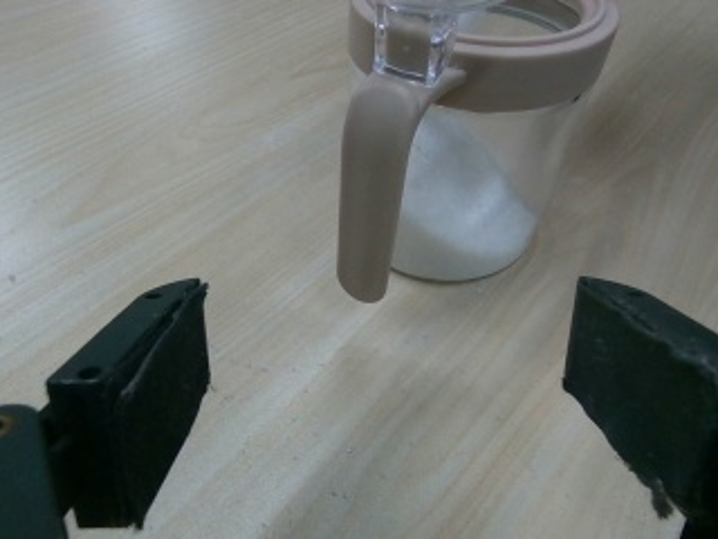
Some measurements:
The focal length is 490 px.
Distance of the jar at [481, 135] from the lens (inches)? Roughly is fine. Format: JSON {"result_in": 6}
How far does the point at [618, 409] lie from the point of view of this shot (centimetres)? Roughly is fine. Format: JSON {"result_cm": 8}
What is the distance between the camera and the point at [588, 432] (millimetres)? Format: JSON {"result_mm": 157}
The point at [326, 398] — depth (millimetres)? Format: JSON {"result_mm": 161}
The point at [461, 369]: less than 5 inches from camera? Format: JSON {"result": false}
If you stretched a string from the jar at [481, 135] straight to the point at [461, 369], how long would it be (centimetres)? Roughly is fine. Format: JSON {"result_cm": 8}
